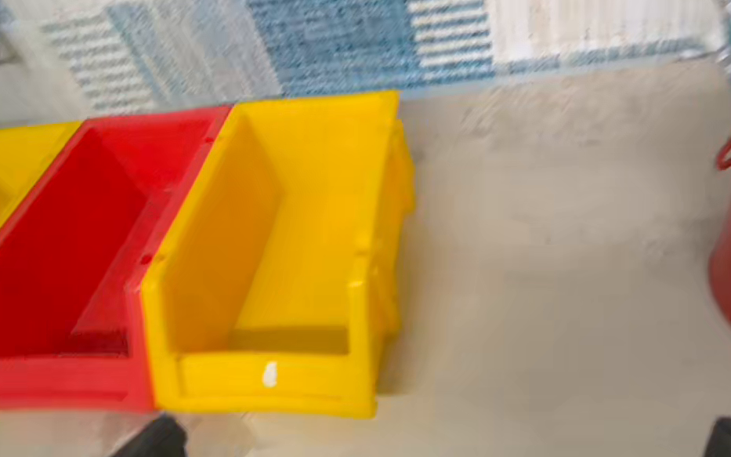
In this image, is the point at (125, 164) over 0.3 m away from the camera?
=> Yes.
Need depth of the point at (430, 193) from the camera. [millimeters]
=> 389 mm.
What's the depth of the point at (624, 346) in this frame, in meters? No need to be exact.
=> 0.28 m.
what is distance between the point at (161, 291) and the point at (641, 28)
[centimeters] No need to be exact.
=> 42 cm.
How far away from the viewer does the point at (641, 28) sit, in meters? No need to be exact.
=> 0.42 m.
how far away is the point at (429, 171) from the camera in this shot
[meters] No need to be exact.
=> 0.40 m.
